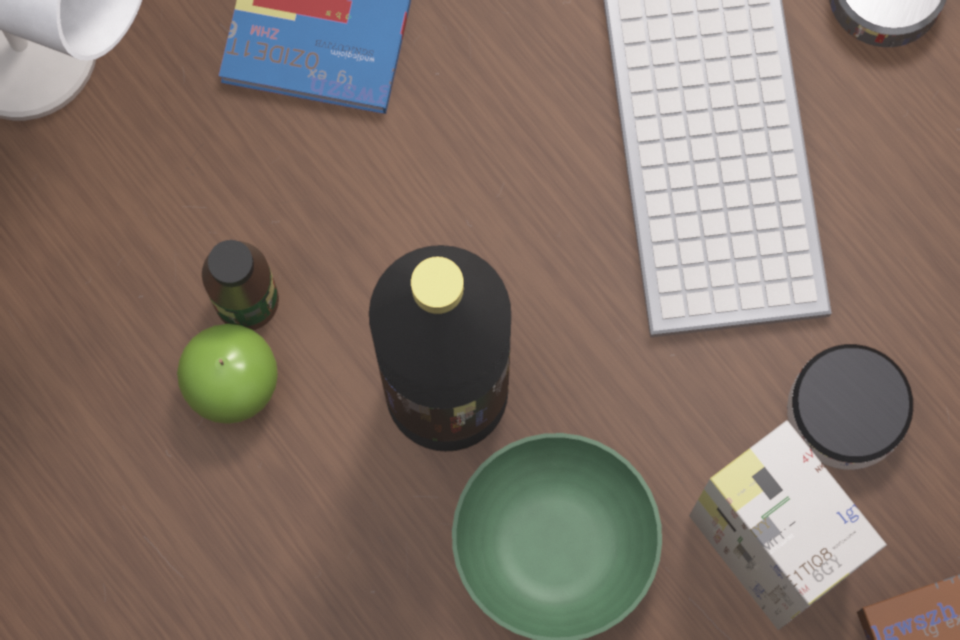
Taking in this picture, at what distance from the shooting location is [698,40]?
1671 mm

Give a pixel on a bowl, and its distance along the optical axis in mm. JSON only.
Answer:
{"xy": [557, 537], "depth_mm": 1595}

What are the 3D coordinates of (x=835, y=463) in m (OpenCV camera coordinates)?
(0.249, 0.100, 1.591)

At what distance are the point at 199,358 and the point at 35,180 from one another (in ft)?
0.678

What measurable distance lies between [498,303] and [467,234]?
0.895 ft

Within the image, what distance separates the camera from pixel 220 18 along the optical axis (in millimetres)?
1691

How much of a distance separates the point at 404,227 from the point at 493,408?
18.3 centimetres

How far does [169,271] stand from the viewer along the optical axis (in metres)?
1.646

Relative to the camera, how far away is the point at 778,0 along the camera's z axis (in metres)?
1.678

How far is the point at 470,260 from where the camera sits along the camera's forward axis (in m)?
1.389

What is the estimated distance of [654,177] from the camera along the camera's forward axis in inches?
64.70

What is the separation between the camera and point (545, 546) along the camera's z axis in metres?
1.594

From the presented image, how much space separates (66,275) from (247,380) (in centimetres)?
17.6

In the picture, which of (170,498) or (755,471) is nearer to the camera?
(755,471)

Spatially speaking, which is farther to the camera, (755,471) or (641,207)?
(641,207)

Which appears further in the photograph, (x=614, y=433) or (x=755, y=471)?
(x=614, y=433)

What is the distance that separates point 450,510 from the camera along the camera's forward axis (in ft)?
5.263

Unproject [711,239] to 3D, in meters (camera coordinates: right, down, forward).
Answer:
(0.166, -0.058, 1.632)
